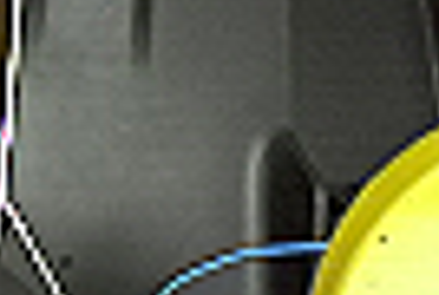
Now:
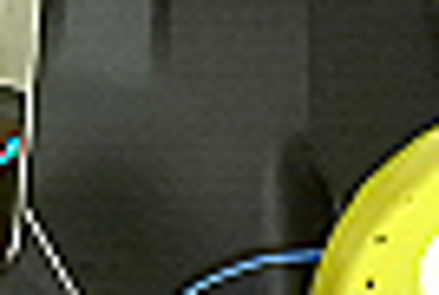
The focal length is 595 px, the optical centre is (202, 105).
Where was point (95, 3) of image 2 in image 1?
out of view
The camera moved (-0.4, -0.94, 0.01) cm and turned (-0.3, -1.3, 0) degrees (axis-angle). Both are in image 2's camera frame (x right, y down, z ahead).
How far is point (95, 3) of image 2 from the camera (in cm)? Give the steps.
In image 1: out of view, so can't triangulate
Estimated depth: about 44.6 cm
